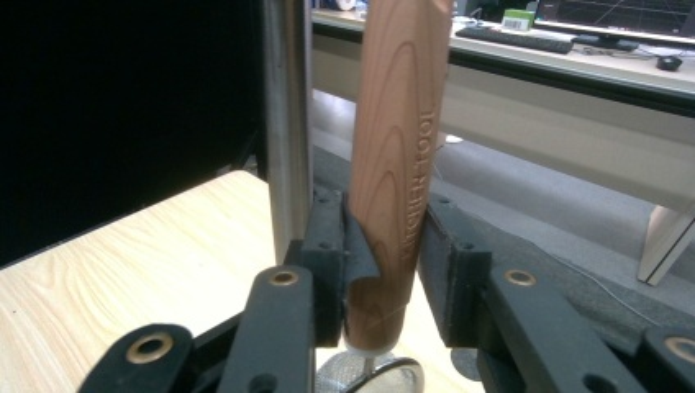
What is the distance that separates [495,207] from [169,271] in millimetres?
1640

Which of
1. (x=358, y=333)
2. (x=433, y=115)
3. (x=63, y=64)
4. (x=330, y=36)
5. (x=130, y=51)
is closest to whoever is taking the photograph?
(x=433, y=115)

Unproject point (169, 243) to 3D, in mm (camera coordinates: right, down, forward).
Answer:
(-266, 71, 533)

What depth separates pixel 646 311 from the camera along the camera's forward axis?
4.247 ft

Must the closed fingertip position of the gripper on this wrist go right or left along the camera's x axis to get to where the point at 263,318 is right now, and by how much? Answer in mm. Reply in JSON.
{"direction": "left", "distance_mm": 23}

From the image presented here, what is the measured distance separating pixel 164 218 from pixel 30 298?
0.629 ft

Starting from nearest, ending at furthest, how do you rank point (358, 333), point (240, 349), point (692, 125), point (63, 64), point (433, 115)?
point (240, 349), point (433, 115), point (358, 333), point (63, 64), point (692, 125)

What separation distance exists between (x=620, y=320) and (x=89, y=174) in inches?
70.36

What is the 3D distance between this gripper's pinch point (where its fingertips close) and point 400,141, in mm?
36

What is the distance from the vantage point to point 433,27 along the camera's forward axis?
0.074 meters

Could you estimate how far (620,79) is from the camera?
83.1 centimetres

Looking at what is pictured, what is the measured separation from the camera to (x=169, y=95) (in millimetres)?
1128

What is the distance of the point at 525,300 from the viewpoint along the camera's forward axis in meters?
0.065

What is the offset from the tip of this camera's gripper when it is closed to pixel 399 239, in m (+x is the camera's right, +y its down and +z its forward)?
(0.005, 0.005, -0.021)

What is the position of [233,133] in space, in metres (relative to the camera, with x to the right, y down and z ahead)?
(-0.453, -0.251, 1.422)

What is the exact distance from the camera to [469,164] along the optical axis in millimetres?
2138

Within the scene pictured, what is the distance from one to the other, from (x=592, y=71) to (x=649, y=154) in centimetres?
57.3

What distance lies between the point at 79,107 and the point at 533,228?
177.2cm

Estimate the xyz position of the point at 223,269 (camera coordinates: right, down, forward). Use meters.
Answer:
(-0.172, 0.102, 0.497)

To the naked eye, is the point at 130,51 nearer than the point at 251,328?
No

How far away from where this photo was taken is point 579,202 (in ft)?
6.103

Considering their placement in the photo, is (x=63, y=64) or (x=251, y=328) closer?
(x=251, y=328)

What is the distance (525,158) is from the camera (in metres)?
1.494

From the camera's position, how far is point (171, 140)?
118.4cm

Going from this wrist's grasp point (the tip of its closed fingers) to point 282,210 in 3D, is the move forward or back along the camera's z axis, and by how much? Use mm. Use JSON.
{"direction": "forward", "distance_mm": 32}

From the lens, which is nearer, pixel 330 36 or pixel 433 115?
pixel 433 115

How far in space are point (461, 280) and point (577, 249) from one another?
70.32 inches
